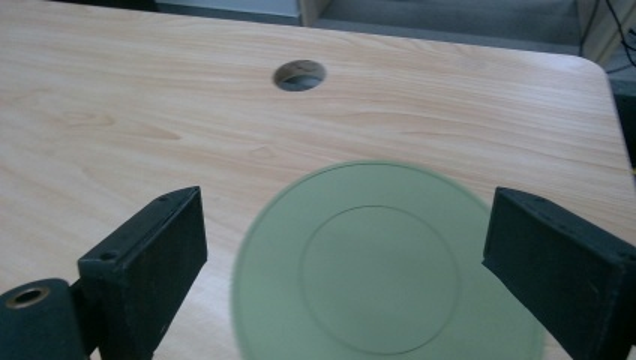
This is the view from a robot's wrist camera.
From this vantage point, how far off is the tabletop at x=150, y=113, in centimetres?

28.6 cm

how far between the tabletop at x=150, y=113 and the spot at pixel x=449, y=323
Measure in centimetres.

27.8 cm

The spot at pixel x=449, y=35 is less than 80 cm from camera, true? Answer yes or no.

no

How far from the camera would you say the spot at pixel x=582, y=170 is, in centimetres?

20.9 cm

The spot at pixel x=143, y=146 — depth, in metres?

0.261 m

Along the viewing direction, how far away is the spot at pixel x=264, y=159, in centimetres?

24.0 cm

